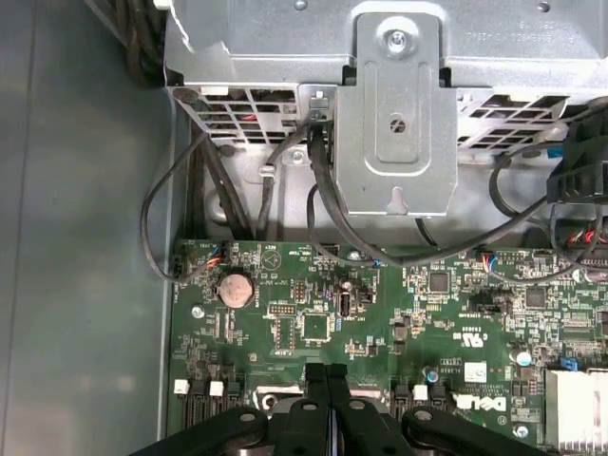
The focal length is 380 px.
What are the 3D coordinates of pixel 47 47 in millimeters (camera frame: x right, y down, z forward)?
(-83, -60, 122)

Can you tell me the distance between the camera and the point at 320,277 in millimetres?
230

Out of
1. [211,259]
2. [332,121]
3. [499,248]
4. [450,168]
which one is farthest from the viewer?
[499,248]

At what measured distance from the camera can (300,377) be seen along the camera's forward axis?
0.744 ft

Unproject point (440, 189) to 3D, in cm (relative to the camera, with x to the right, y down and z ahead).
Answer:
(5.5, -1.7, 15.0)

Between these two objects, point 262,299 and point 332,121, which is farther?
point 262,299

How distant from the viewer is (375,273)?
0.754 feet

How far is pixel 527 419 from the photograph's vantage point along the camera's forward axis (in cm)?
22.1

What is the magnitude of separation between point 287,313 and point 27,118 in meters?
0.162

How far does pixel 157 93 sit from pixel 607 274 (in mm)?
281

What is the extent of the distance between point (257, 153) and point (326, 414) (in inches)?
7.26

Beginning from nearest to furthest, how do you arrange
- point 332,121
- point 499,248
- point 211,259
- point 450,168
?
1. point 450,168
2. point 332,121
3. point 211,259
4. point 499,248

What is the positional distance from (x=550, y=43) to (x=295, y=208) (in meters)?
0.155

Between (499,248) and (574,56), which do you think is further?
(499,248)

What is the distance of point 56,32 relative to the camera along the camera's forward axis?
0.413ft

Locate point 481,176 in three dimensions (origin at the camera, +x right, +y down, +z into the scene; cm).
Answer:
(11.7, -3.7, 24.5)

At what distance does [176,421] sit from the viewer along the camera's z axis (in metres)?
0.226

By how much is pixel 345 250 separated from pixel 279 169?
70 mm

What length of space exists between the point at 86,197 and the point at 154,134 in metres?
0.073

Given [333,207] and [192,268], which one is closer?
[333,207]

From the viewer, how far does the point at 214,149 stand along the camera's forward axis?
240mm

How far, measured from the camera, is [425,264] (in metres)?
0.229

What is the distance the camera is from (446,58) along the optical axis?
0.504 ft
